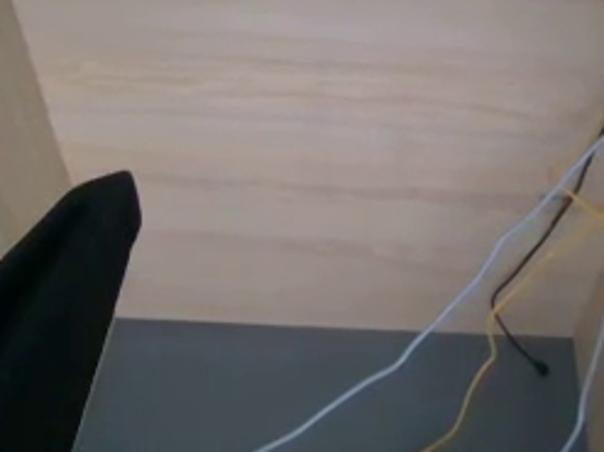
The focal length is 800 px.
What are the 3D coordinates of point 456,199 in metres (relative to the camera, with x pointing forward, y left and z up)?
(1.087, -0.210, 0.035)

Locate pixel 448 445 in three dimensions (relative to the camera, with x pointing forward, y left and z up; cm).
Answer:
(117.5, -21.6, -32.4)

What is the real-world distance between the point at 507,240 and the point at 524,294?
4.89 inches

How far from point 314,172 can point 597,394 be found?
0.511 m

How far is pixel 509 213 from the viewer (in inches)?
43.21

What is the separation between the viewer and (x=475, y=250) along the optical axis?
1.156 meters

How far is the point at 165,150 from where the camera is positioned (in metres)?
1.068

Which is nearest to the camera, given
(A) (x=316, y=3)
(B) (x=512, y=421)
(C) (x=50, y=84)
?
(A) (x=316, y=3)

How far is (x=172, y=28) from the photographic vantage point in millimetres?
933

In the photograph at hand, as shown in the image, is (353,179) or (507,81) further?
(353,179)

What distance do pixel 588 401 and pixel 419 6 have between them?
2.131 feet

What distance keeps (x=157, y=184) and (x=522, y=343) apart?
61.5 cm

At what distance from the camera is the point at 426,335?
1.287 metres

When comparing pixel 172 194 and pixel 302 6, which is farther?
pixel 172 194

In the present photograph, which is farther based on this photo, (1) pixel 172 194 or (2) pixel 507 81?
(1) pixel 172 194

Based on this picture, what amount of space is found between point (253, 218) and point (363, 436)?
357mm

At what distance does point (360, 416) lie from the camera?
3.965 ft

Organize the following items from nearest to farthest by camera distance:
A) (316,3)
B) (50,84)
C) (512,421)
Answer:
(316,3) < (50,84) < (512,421)

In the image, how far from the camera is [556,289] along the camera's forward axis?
3.903ft

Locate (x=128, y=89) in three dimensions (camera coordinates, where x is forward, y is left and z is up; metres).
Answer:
(1.002, 0.204, 0.163)

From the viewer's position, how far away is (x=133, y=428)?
1229 mm

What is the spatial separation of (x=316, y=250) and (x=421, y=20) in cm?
41.0

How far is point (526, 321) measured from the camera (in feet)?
4.109
